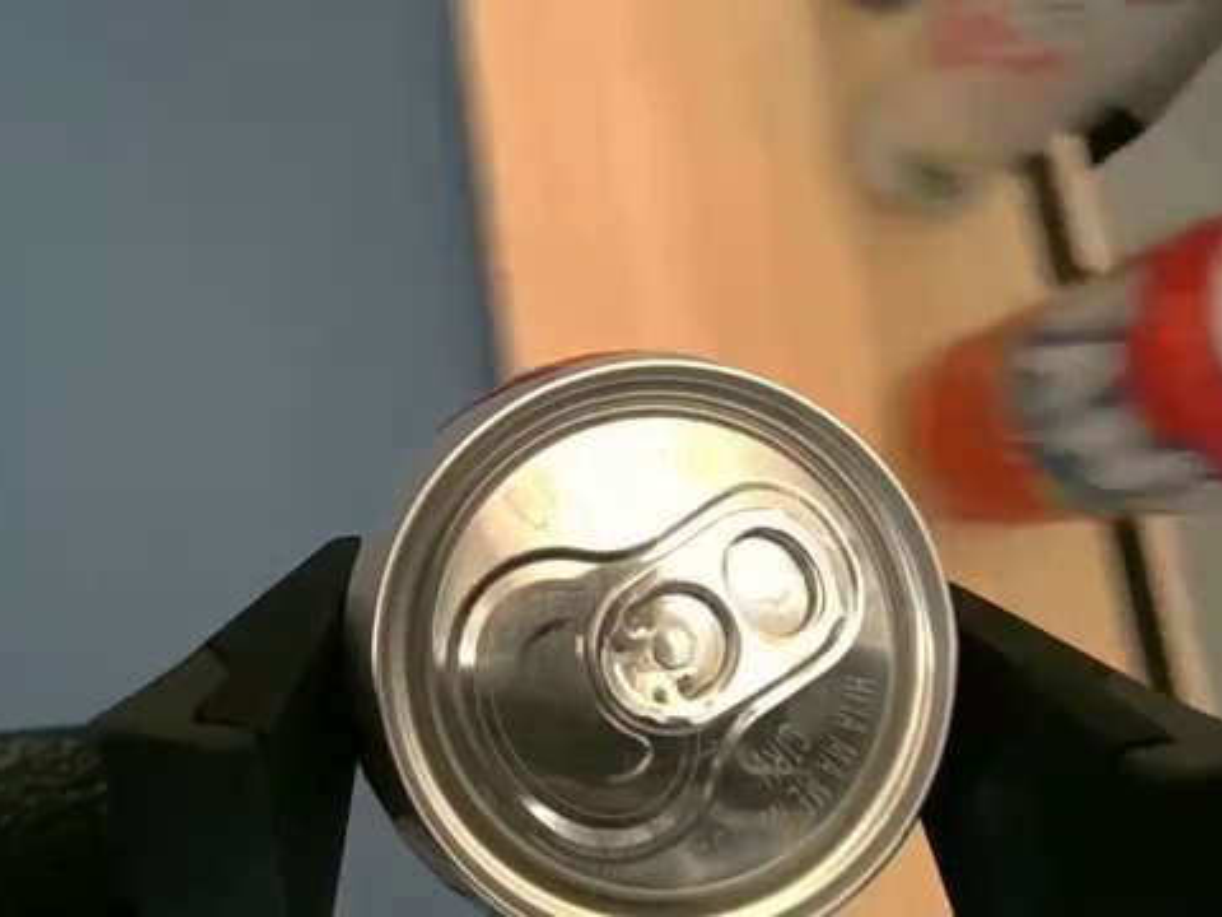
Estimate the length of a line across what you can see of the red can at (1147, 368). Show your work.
Actual size ≈ 5.9 cm
Endpoints: (1134, 262), (1166, 509)
Size in pixels = √((1166 − 1134)² + (509 − 262)²) = 249 px
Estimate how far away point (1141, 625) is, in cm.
29.5
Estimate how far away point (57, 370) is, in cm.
29.6
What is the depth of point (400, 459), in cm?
30.6
